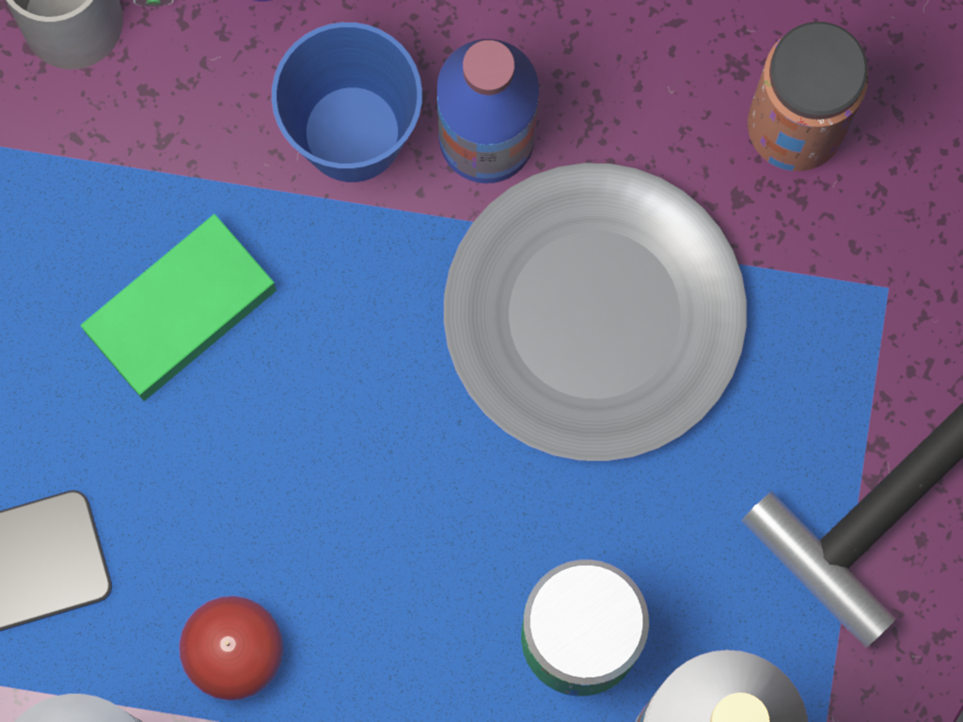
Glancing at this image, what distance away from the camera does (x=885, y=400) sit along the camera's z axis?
2075 millimetres

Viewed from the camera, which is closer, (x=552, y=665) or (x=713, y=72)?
(x=552, y=665)

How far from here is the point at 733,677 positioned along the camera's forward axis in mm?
1780

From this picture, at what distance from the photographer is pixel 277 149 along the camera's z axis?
6.891ft

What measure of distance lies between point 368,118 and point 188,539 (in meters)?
0.291

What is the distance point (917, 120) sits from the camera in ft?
6.907

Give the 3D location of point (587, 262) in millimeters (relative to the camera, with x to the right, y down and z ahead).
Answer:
(67, -62, 2084)

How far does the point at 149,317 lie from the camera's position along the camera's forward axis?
2.052m

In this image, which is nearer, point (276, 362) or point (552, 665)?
point (552, 665)

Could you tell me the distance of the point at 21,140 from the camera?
2.101 m

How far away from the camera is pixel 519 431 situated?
2054 mm

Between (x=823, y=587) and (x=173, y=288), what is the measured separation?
445 mm

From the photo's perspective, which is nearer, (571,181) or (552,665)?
(552,665)

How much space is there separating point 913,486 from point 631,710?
223mm

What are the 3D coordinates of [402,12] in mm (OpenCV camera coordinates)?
(-51, -224, 2116)

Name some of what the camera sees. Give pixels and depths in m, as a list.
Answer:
- box [179,307]: 2.053 m
- jar [808,96]: 1.959 m

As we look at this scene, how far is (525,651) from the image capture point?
6.580 ft

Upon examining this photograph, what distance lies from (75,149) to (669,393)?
40.9 centimetres
